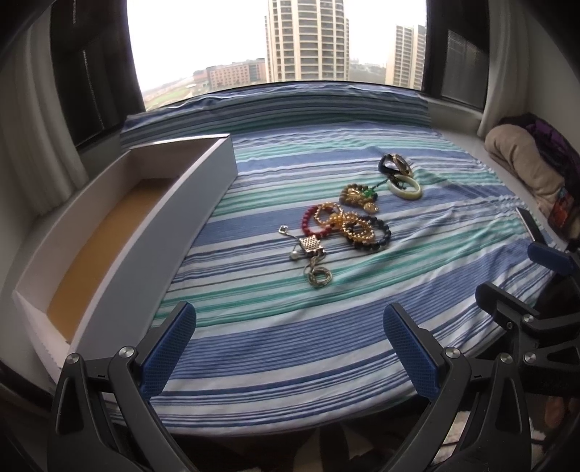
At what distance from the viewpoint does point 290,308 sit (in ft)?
0.863

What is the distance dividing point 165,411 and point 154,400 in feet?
0.069

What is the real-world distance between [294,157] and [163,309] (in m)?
0.435

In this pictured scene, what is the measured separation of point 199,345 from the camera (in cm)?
23.2

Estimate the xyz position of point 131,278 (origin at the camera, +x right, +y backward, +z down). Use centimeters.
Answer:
(-18.3, -21.3, 4.5)

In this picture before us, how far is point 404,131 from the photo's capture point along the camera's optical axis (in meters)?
0.661

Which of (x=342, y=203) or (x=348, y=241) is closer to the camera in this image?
(x=348, y=241)

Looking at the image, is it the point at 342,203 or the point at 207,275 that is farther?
the point at 342,203

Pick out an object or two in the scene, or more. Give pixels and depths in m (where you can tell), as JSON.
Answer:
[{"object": "striped blue-green cloth", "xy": [290, 327], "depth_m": 0.248}, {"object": "coiled chain", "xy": [319, 278]}, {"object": "pale jade bangle", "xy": [405, 187]}, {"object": "red bead bracelet", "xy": [311, 222]}, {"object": "dark bead bracelet", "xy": [385, 238]}, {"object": "long white box", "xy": [203, 185], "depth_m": 0.347}]

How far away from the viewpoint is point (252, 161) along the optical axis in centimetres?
51.7

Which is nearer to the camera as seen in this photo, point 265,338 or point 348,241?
point 265,338

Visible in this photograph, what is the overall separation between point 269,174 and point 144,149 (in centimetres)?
32.9

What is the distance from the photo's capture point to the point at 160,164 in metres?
0.467

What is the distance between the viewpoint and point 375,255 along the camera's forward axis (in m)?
0.309

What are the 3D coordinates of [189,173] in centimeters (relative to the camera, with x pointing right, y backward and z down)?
(-15.0, -30.7, -10.1)

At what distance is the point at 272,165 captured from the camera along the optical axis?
19.48 inches

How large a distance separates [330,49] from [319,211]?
2.518ft

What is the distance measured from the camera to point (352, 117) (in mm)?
688
